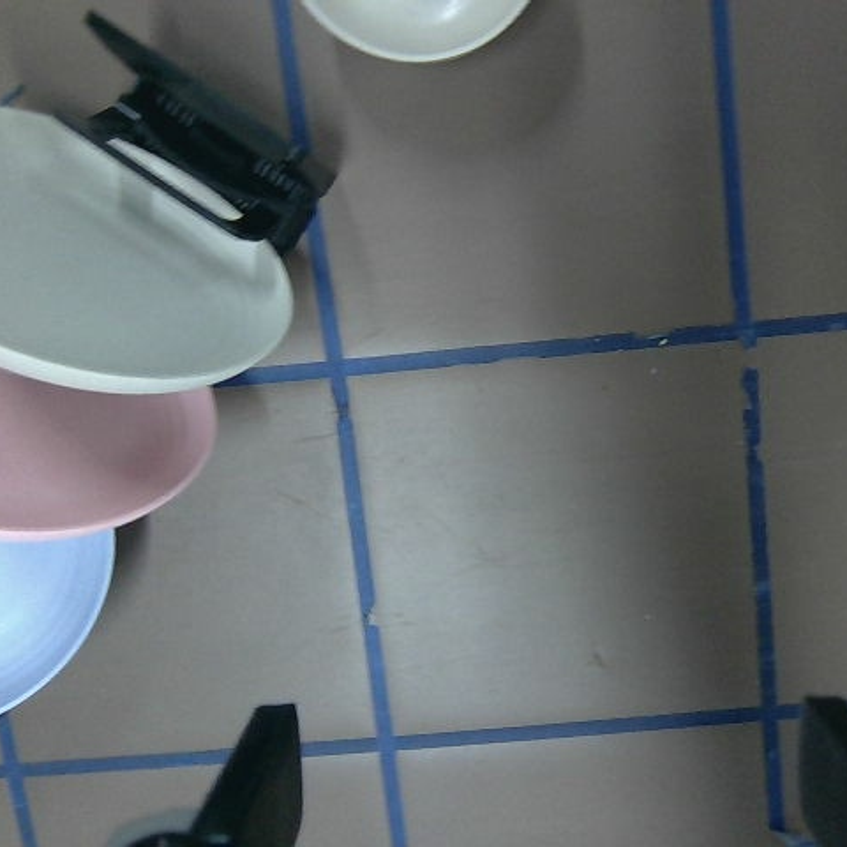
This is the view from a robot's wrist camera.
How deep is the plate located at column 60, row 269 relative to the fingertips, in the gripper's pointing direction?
244 mm
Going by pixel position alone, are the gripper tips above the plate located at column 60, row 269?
no
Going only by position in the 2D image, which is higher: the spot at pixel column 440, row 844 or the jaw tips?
the jaw tips
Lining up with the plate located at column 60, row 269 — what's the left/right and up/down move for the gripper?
left by 214 mm, up by 108 mm
